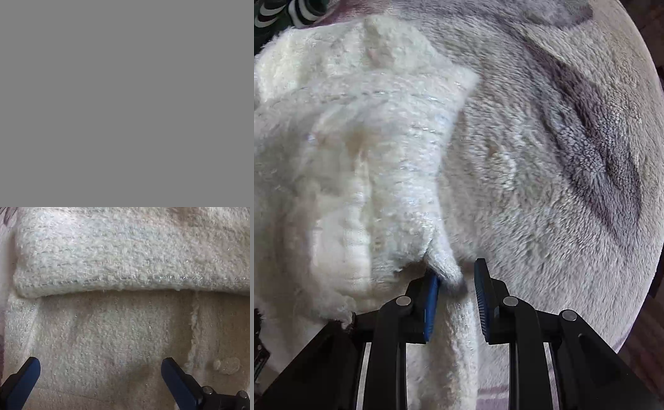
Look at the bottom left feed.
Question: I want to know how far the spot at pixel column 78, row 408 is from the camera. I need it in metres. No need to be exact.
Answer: ~0.13 metres

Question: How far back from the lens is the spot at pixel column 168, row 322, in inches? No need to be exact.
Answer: ~5 inches

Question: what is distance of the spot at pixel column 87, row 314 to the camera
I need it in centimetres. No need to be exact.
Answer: ~15 centimetres

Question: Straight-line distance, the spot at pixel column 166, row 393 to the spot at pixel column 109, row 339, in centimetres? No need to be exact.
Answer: ~8 centimetres

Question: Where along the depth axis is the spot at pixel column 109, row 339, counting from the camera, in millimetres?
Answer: ~143 millimetres

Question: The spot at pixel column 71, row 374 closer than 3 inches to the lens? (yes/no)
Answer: no

